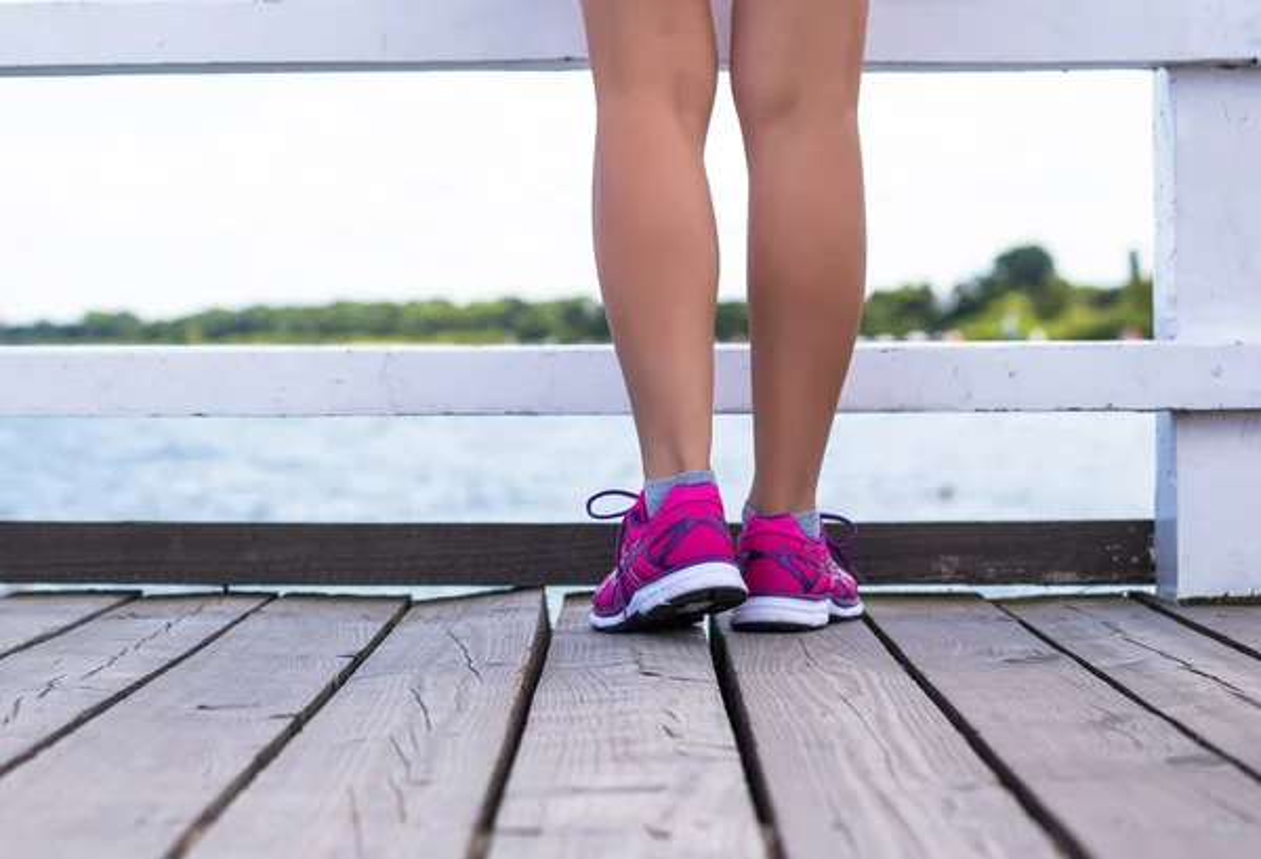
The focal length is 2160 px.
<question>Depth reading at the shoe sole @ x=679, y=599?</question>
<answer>1.80 m</answer>
